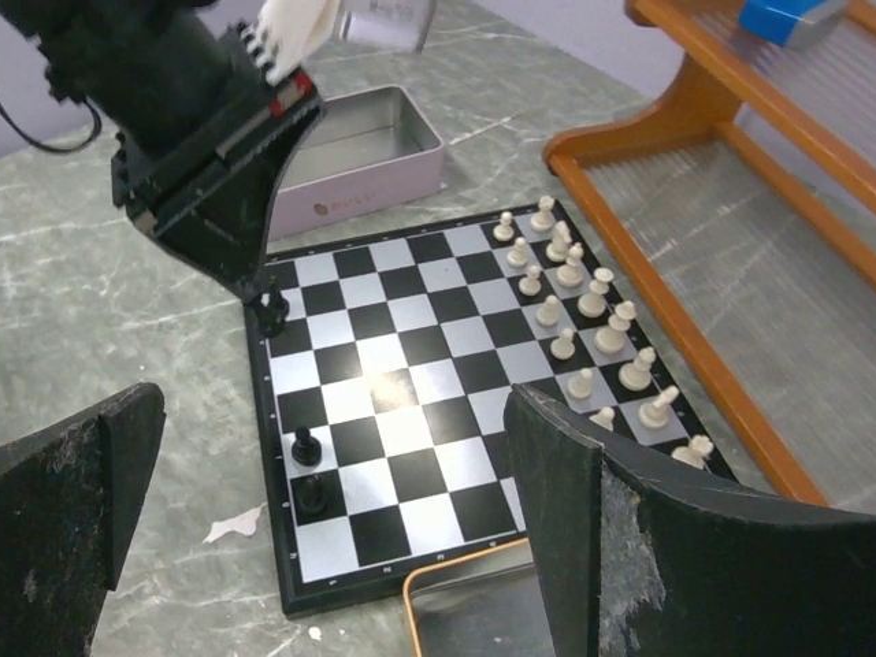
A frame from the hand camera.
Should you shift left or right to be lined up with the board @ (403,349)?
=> Going by the photo, right.
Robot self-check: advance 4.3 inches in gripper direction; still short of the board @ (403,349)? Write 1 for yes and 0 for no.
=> 1
